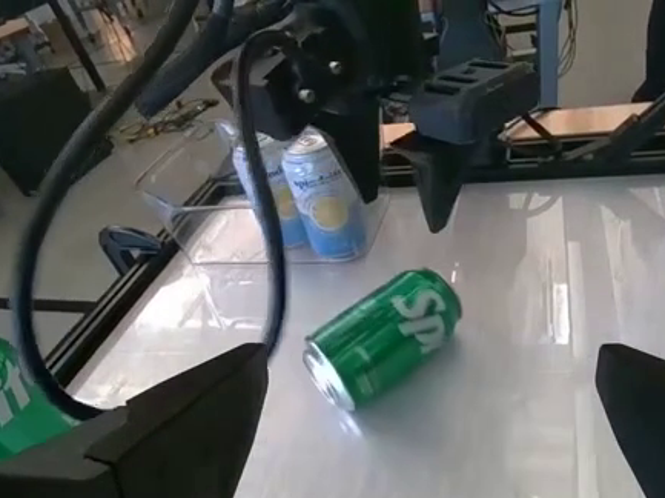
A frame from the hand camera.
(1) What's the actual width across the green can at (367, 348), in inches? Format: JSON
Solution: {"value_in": 2.5}
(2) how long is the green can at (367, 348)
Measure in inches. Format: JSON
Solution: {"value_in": 4.9}
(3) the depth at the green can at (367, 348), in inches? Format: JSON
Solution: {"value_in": 13.7}
